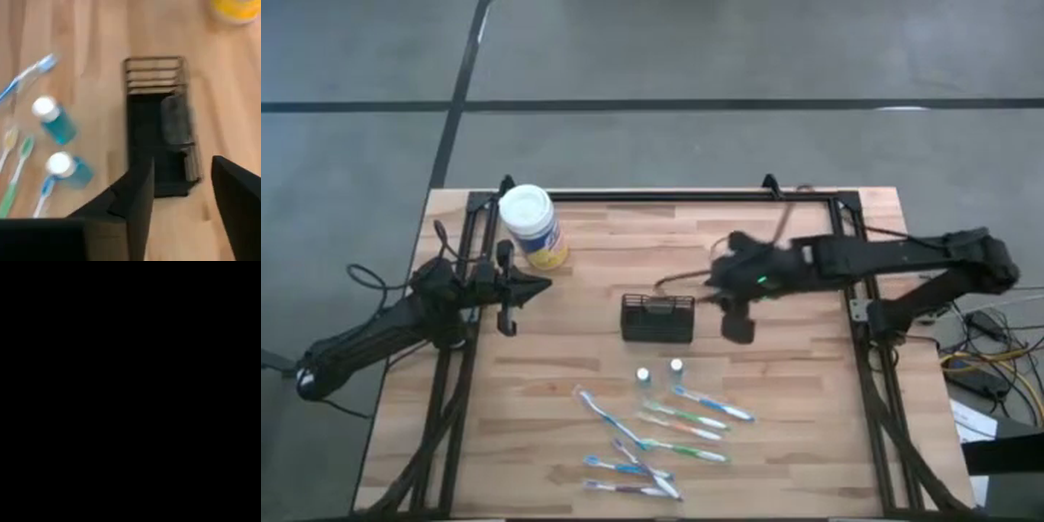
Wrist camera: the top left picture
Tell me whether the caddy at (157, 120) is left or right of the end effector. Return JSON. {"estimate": "left"}
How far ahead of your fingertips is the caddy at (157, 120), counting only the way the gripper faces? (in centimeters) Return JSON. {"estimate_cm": 24.0}
